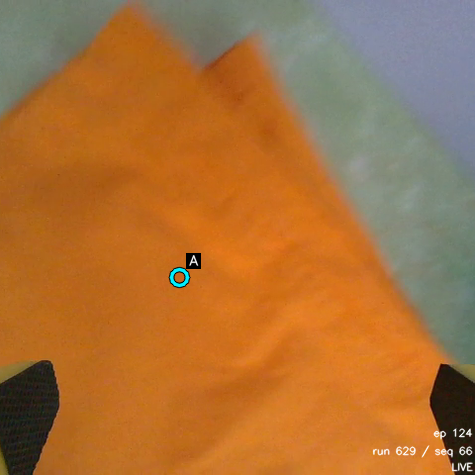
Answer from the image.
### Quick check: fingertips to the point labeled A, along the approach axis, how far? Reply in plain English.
Along the gripper's pointing direction, the point labeled A lies ahead of the fingertips by 0.088 m.

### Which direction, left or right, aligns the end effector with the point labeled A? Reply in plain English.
Relative to the end effector, the point labeled A falls on the left.

